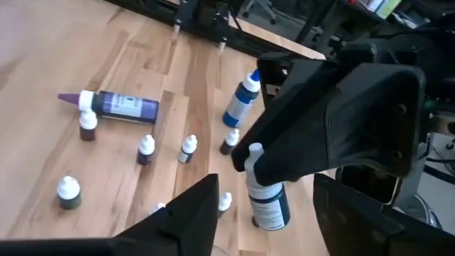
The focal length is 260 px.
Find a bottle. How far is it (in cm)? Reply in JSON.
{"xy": [246, 94], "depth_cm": 39.4}
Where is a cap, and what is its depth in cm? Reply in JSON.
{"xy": [69, 187], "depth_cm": 24.6}
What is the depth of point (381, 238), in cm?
6.2
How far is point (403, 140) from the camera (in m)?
0.12
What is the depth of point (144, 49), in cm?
48.5
